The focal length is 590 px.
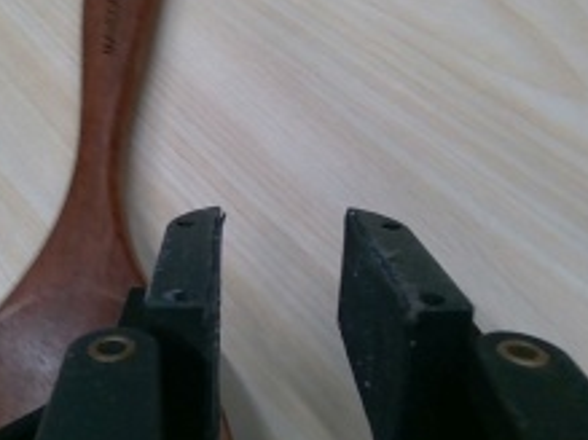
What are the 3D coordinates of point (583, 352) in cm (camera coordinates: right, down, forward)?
(6.7, 3.1, 14.6)

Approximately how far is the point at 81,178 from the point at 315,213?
2.44 inches

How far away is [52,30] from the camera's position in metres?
0.17

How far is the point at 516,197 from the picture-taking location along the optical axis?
16.1cm

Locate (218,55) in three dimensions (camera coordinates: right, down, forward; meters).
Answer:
(-0.023, -0.050, 0.173)

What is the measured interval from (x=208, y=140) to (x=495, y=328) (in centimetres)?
8.8

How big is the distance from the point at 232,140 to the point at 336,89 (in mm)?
34

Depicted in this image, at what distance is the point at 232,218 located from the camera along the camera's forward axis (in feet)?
0.51

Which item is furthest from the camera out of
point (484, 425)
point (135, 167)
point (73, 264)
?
point (135, 167)

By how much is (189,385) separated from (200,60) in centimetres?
12.1

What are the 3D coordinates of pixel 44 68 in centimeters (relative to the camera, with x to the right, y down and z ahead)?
(-7.6, -4.6, 17.0)

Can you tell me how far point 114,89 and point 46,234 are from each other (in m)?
0.04

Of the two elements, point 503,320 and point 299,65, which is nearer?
point 503,320

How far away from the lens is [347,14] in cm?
17.9

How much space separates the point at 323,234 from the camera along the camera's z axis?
15.4 centimetres

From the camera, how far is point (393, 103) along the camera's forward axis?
0.17 meters

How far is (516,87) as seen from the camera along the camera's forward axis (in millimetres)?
173

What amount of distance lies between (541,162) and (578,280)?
3.3 centimetres

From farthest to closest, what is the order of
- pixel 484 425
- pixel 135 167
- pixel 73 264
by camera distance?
pixel 135 167
pixel 73 264
pixel 484 425

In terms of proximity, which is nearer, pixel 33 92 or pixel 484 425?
pixel 484 425

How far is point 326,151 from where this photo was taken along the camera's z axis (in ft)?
0.53

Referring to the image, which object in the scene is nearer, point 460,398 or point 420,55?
point 460,398

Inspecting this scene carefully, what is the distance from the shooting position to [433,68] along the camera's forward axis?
0.17 metres
